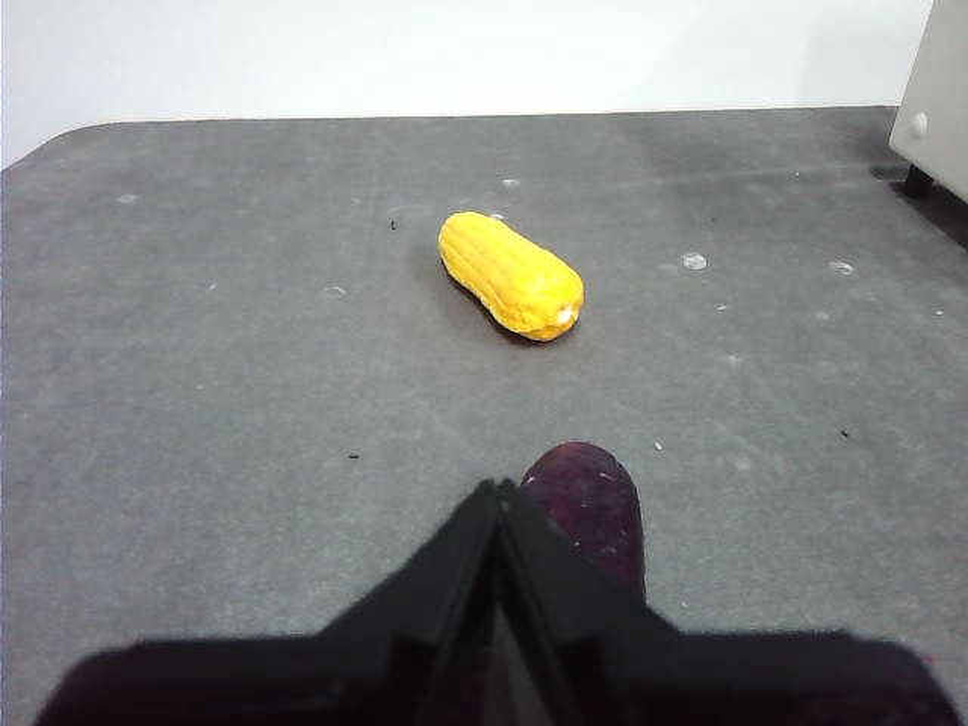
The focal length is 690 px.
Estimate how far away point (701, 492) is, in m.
0.283
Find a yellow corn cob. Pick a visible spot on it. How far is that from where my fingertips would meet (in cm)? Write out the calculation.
Where the fingertips would meet: at (500, 529), depth ~ 12.3 cm
Yellow corn cob: at (511, 273), depth ~ 36.1 cm
Ahead = object depth - fingertip depth = 36.1 - 12.3 = 23.8 cm
Right of the fingertips ~ 0.8 cm
Down from the fingertips ~ -7.8 cm
Straight-line distance = sqrt(ahead**2 + right**2 + down**2) = sqrt(23.8**2 + 0.8**2 + (-7.8)**2) = 25.1 cm
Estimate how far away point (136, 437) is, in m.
0.313
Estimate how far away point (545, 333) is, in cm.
35.9
